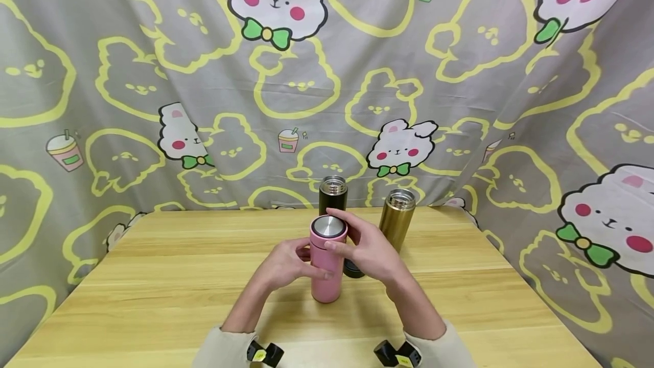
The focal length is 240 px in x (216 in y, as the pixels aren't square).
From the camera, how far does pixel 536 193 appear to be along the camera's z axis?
1.680ft

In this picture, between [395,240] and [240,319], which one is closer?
[240,319]

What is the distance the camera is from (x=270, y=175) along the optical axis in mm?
700

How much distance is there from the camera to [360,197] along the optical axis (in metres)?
0.756

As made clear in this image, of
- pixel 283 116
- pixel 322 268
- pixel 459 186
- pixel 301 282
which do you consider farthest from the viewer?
pixel 459 186

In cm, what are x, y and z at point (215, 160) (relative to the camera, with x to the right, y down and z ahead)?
(-28.7, -7.1, 61.2)

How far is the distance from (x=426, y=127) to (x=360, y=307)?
521 millimetres

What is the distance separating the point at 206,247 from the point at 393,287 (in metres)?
0.482

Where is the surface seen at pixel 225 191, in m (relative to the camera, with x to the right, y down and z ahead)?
(-0.302, 0.023, 0.707)

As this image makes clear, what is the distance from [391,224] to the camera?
0.524 meters

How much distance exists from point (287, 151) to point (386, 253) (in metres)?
0.438

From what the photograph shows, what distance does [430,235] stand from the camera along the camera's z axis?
26.22 inches

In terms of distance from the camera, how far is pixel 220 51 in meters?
0.507

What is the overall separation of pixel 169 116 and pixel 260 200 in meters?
0.338

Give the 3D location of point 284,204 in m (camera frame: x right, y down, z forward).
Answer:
(-0.136, 0.071, 0.762)

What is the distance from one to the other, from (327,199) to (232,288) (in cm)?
29.4

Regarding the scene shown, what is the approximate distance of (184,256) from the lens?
0.572 meters

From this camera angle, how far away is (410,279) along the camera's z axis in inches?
12.45

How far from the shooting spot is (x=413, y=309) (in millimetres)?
310

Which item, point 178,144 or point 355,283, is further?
point 178,144

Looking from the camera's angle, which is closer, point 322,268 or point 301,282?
point 322,268

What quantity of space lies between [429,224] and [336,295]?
1.241 feet

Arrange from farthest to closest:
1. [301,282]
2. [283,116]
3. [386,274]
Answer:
[283,116]
[301,282]
[386,274]
